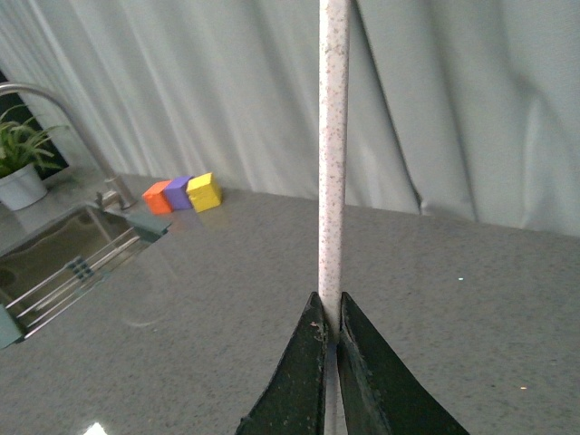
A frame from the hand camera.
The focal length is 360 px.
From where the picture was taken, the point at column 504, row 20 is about 0.37 metres away.
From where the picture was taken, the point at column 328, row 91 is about 0.08 metres away.
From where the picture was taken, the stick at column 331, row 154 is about 0.08 metres away.
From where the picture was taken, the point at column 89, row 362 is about 0.54 metres away.
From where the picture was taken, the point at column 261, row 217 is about 0.74 metres away.
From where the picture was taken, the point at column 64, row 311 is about 0.68 metres away.
